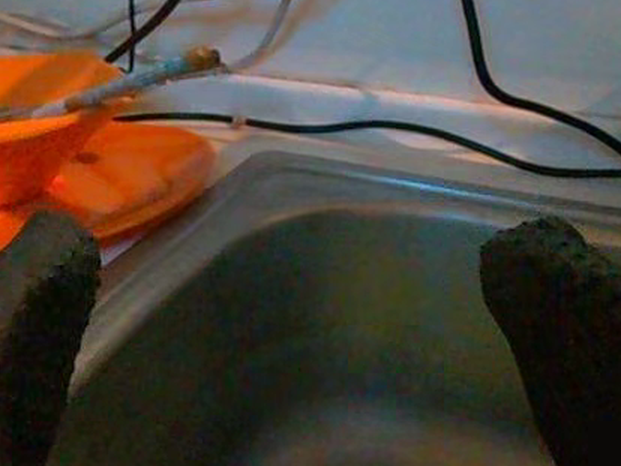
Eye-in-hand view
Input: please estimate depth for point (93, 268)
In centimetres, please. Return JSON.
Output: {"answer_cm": 9.1}
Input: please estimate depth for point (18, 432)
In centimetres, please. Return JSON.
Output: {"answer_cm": 6.7}
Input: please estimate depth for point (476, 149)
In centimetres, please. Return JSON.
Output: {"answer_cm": 41.5}
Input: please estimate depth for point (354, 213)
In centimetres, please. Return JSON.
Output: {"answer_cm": 35.3}
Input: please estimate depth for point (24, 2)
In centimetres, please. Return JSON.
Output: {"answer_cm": 48.2}
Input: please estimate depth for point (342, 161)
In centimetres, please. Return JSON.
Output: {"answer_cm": 40.9}
